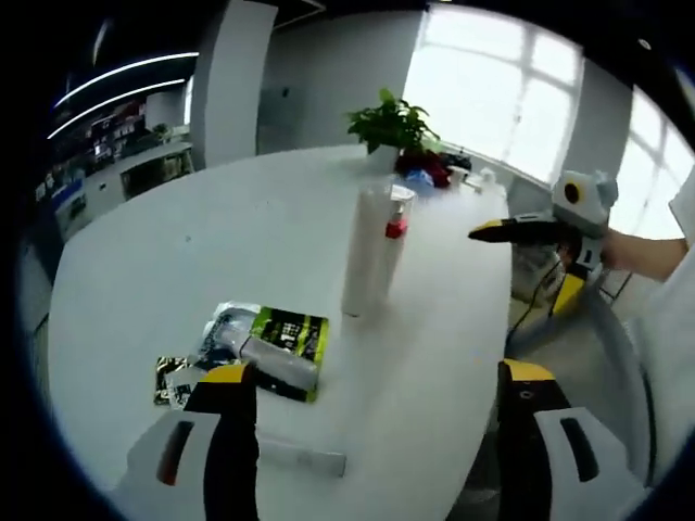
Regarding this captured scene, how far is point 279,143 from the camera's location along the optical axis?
270.4cm

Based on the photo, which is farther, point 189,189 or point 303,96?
point 303,96

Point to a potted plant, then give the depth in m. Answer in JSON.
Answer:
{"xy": [392, 125], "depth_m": 0.835}

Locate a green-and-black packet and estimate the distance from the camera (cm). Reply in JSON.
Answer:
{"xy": [299, 332], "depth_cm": 26.5}

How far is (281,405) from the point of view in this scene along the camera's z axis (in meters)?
0.19

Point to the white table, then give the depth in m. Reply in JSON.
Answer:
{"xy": [216, 228], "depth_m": 0.411}

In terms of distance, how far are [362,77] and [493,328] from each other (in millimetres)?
2680

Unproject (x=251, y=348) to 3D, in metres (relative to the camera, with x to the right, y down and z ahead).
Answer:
(-0.121, 0.084, 0.203)

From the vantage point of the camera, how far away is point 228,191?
57.1cm

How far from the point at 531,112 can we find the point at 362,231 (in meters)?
2.36

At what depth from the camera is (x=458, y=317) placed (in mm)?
334

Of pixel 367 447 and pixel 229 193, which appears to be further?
pixel 229 193

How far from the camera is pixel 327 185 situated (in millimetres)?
701

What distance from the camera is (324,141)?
2463 mm

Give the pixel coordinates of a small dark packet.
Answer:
(168,373)

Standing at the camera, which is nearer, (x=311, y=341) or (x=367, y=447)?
(x=367, y=447)

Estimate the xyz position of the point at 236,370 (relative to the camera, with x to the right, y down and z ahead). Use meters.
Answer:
(-0.063, 0.049, 0.088)

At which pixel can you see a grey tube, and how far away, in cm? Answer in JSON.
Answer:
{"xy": [278, 361], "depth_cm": 20.1}

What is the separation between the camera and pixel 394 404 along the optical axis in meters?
0.21

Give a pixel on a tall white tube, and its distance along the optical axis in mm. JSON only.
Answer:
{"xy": [365, 256], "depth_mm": 214}

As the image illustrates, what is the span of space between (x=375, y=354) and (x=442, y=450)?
142 millimetres

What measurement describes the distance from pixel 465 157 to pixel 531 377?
1656mm

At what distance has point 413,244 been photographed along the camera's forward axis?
19.12 inches
